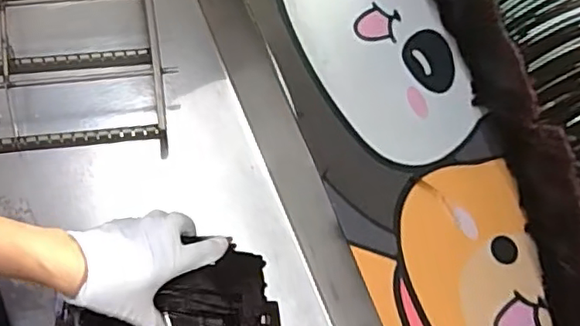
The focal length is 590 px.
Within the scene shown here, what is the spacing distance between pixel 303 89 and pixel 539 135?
0.573ft

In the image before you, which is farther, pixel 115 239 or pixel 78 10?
pixel 78 10

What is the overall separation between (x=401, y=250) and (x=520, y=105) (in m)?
0.14

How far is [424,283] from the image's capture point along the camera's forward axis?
0.48m

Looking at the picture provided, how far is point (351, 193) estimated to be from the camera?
0.49m

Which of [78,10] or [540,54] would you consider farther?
[78,10]

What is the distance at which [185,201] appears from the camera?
0.61m

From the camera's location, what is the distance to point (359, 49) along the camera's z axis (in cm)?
52.8

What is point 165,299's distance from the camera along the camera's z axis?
20.51 inches

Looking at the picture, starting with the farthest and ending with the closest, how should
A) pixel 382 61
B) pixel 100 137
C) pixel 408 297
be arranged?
pixel 100 137 → pixel 382 61 → pixel 408 297

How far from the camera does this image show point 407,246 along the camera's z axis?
0.48m

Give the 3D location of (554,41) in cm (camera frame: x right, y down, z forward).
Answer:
(19.3, -9.0, 50.0)

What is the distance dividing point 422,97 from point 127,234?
27.3 cm

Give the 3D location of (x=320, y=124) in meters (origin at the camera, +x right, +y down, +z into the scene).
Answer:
(0.022, -0.031, 0.505)

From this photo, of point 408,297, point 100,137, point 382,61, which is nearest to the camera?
point 408,297

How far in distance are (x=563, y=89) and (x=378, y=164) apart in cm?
14.1

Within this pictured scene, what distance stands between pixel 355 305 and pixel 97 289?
264 mm

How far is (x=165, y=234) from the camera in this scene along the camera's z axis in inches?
20.36

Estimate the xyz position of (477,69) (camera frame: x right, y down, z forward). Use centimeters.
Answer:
(14.4, -7.2, 51.4)

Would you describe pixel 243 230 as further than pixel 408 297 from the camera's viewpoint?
Yes

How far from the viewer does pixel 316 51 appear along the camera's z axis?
521mm

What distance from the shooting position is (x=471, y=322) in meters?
0.48

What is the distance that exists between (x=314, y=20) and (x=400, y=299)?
0.24 meters
